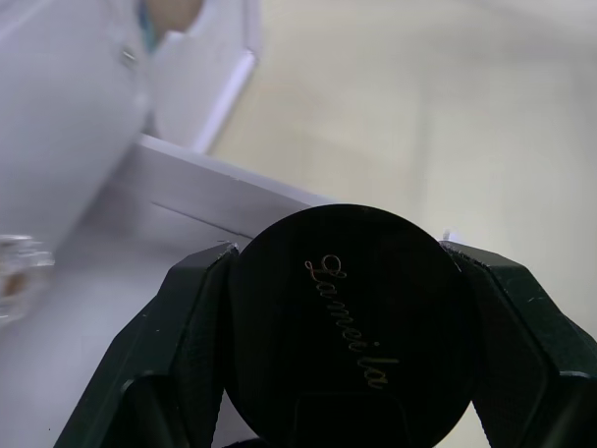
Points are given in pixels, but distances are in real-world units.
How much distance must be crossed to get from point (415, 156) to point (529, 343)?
0.177m

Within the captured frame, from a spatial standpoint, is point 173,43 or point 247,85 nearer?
point 173,43

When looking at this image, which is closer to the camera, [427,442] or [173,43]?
[427,442]

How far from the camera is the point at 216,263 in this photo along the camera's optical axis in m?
0.081

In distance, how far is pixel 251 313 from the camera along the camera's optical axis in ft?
0.244

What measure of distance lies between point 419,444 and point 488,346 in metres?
0.022

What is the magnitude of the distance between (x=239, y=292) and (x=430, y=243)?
0.131 feet

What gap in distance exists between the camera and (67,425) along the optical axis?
0.054 meters

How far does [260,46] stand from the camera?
242 mm

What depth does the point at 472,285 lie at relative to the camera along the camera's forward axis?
7.7cm

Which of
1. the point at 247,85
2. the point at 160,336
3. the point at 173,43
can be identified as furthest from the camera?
the point at 247,85

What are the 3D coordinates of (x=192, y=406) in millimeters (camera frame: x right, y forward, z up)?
(-18, 64, -30)

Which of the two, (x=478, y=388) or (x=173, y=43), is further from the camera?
(x=173, y=43)

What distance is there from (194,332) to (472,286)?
0.178ft

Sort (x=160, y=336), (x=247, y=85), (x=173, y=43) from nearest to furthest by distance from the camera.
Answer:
(x=160, y=336)
(x=173, y=43)
(x=247, y=85)

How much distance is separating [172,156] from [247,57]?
13.4cm

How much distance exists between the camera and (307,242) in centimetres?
7.9

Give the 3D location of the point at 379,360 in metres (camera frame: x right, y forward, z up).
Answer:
(0.015, 0.072, -0.025)

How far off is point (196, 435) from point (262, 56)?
0.245 metres

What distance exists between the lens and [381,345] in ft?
0.238

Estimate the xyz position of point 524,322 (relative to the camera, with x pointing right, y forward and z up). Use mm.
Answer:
(36, 61, -16)

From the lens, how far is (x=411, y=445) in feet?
0.222

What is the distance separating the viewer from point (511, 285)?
0.226ft
